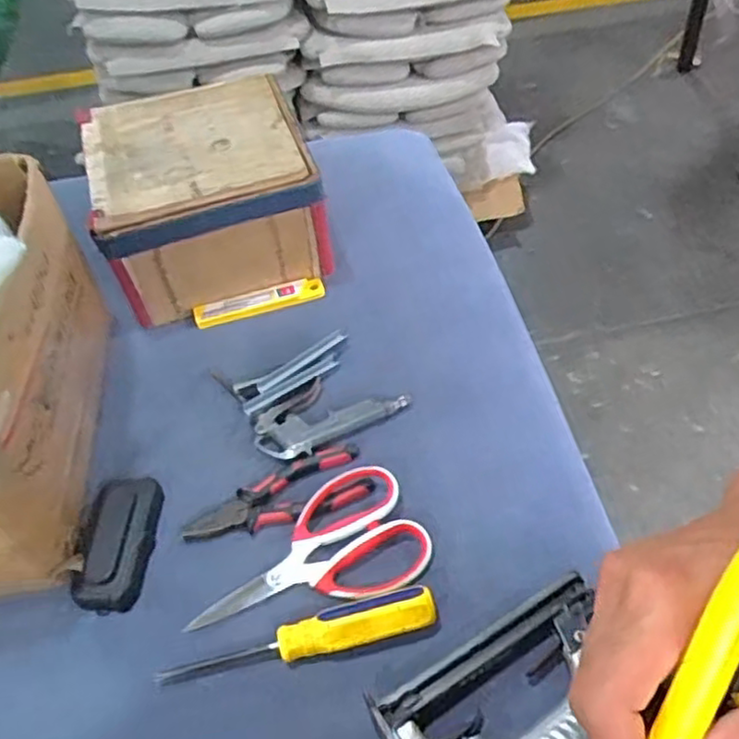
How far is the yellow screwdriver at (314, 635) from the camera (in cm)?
50.2
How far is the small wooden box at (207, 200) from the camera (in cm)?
74.1
